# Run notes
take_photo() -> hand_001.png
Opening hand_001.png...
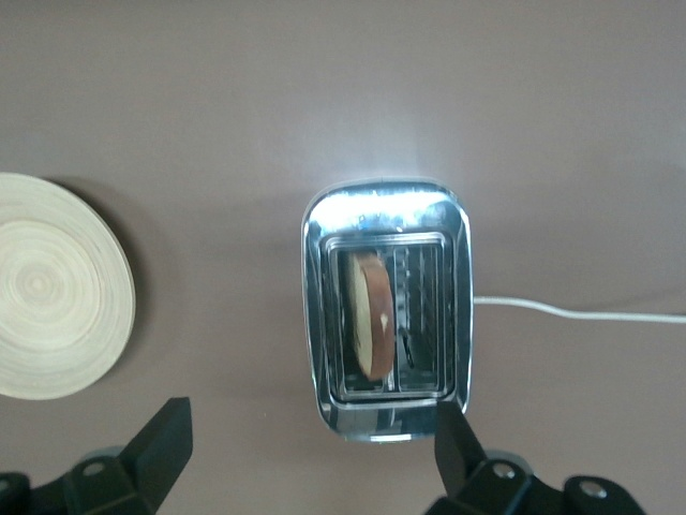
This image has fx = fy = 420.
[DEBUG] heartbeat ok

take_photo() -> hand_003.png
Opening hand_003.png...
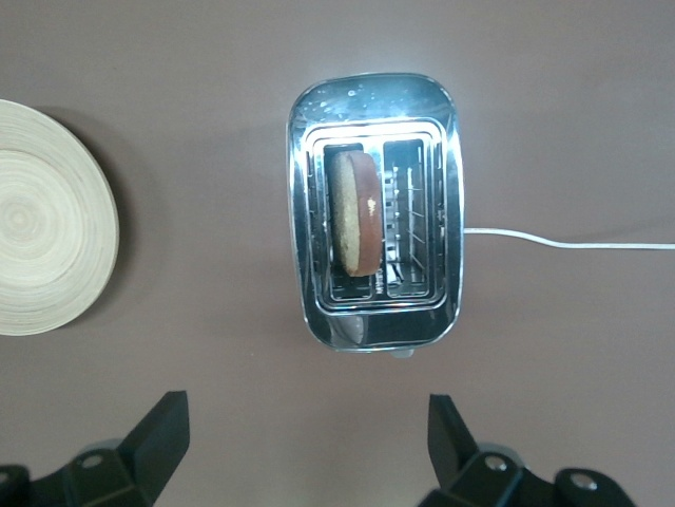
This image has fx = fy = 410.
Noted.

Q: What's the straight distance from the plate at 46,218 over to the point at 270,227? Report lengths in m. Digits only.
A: 0.289
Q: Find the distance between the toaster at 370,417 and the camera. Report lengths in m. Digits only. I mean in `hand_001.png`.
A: 0.394
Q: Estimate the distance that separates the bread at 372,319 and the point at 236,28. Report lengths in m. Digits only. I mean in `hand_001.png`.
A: 0.413
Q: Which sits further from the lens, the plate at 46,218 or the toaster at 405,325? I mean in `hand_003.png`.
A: plate
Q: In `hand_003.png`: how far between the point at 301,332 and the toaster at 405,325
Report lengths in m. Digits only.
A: 0.230
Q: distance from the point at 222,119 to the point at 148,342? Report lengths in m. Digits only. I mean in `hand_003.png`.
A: 0.328
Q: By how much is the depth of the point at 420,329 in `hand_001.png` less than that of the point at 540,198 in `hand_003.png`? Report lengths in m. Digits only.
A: 0.103
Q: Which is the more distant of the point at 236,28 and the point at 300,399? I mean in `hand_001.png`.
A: point at 300,399
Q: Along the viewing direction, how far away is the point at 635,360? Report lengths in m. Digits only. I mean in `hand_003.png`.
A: 0.566
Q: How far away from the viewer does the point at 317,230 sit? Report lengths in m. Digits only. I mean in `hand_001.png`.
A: 0.367
